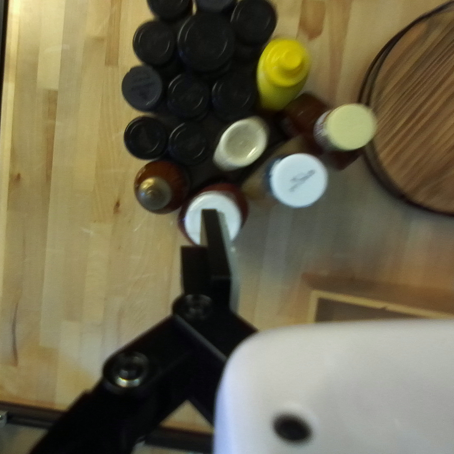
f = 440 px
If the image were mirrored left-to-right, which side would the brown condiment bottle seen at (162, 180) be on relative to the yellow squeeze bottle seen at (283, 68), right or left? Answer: right
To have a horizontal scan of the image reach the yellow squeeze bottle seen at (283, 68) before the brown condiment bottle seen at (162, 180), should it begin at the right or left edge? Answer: right
